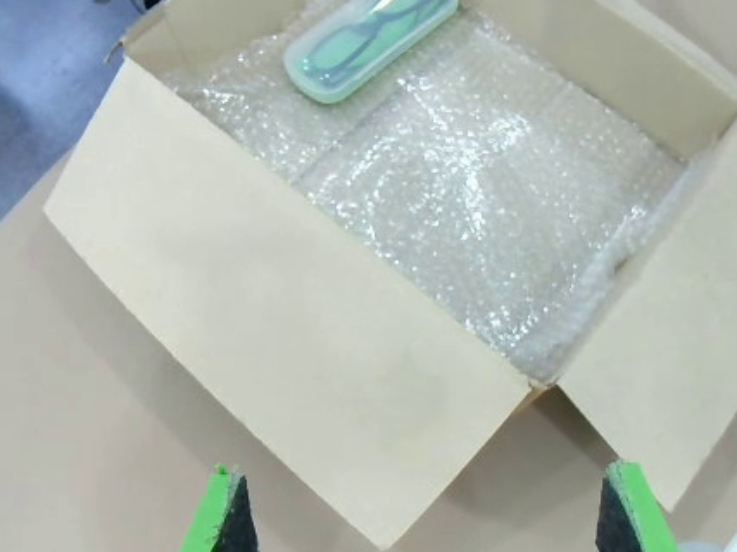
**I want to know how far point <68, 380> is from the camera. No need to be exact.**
424 mm

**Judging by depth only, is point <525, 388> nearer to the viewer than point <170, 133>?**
Yes

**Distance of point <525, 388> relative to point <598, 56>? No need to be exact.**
280 mm

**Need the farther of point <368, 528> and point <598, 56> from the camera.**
Point <598, 56>

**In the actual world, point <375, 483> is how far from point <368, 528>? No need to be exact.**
28 mm

